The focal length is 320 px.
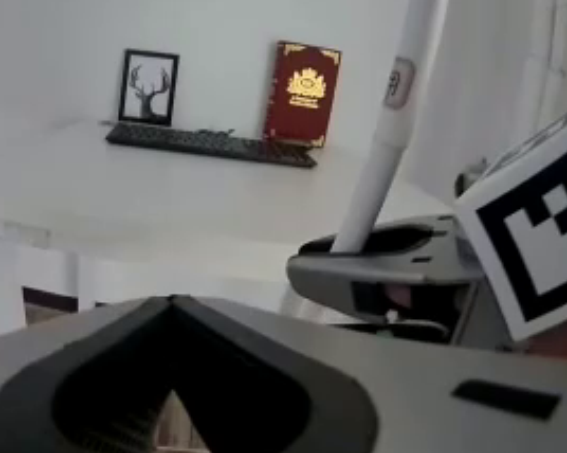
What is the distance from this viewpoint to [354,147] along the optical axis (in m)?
0.992

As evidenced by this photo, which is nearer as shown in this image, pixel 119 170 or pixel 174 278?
pixel 119 170

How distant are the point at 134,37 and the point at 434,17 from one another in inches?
31.21

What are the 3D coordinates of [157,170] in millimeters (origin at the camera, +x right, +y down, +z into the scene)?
(-199, -85, 483)

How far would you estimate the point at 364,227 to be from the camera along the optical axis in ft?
0.675

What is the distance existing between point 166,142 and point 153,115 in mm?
258

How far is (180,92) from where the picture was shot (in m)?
0.773

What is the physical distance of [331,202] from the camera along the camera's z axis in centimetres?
52.7

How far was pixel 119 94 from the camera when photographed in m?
0.722

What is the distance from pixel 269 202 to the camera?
1.542 ft

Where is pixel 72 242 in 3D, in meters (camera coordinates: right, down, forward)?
(-0.232, 0.030, 0.316)

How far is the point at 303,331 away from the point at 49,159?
1.620 ft

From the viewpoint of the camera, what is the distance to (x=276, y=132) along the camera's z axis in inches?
34.14

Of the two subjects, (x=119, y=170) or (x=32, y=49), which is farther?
(x=32, y=49)

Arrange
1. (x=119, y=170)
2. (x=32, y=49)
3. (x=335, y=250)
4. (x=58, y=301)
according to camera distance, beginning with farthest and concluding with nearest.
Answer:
1. (x=58, y=301)
2. (x=32, y=49)
3. (x=119, y=170)
4. (x=335, y=250)

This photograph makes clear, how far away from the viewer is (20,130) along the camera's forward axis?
0.674 meters

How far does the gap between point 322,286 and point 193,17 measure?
78.6cm

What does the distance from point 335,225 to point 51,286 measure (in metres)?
1.006

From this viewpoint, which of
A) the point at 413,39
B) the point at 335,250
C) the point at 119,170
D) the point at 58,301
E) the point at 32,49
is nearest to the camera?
the point at 413,39

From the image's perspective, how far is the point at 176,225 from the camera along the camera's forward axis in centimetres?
34.7

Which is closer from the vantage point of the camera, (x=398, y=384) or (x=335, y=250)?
(x=398, y=384)

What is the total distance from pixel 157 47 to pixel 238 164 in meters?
0.423

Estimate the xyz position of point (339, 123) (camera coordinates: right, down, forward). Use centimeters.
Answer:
(17.5, -29.1, 94.5)
